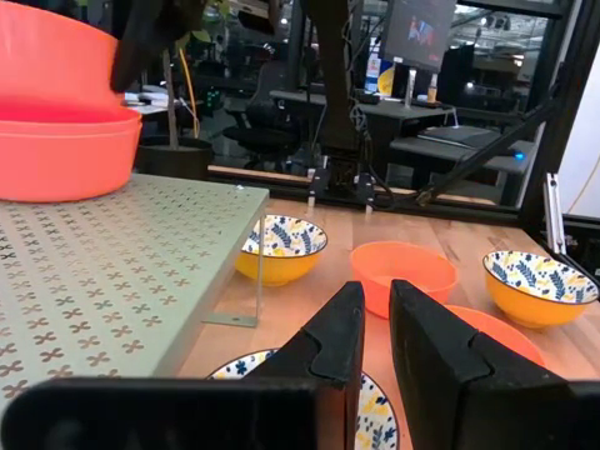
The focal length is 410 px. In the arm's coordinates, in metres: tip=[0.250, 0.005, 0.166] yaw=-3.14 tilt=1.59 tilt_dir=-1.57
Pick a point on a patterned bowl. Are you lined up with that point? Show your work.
Patterned bowl: at (378, 425)
Spot straight below the gripper: (353, 431)
Gap right in the picture: about 0.029 m
Gap up in the picture: about 0.088 m
Picture right, in the arm's axes = (cos(yaw), sin(yaw)) = (cos(-3.14), sin(-3.14)) = (-1.000, -0.002)
Picture up, in the arm's axes = (-sin(yaw), cos(yaw)) = (0.002, -1.000)
Move = gap right * picture right + gap up * picture up = 0.029 * (-1.000, -0.002) + 0.088 * (0.002, -1.000) = (-0.029, -0.088) m
Target = tip + move = (0.250, 0.005) + (-0.029, -0.088) = (0.221, -0.083) m
Distance to move = sqrt((-0.029)^2 + (-0.088)^2) = 0.093 m
Lined up (within 0.02 m)? 0.093 >= 0.02, so no
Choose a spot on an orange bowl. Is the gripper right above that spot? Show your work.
Orange bowl: at (508, 333)
Spot straight below the gripper: (353, 431)
Gap right in the picture: about 0.154 m
Gap up in the picture: about 0.208 m
Picture right, in the arm's axes = (cos(yaw), sin(yaw)) = (cos(-3.14), sin(-3.14)) = (-1.000, -0.002)
Picture up, in the arm's axes = (-sin(yaw), cos(yaw)) = (0.002, -1.000)
Move = gap right * picture right + gap up * picture up = 0.154 * (-1.000, -0.002) + 0.208 * (0.002, -1.000) = (-0.154, -0.208) m
Target = tip + move = (0.250, 0.005) + (-0.154, -0.208) = (0.096, -0.203) m
Distance to move = sqrt((-0.154)^2 + (-0.208)^2) = 0.259 m
Lined up (within 0.02 m)? 0.259 >= 0.02, so no
